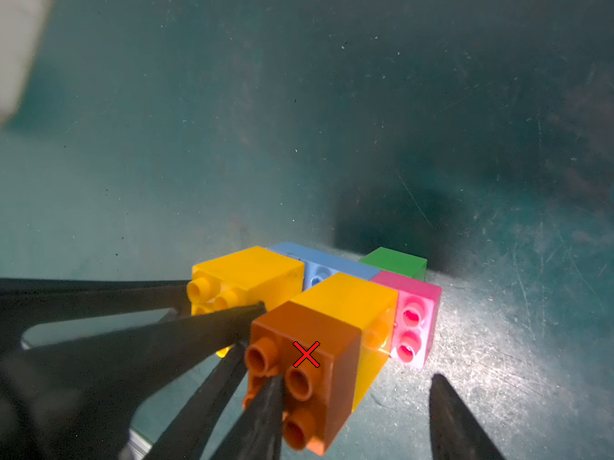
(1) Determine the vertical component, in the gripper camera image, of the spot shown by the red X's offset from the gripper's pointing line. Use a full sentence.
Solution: To bring the jaws onto the spot shown by the red X vertically in the wrist view, the gripper should travel 2.1 centimetres up.
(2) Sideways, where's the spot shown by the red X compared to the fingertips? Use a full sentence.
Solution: The sideways correction needed to align the end effector with the spot shown by the red X is 1.2 centimetres to the left.
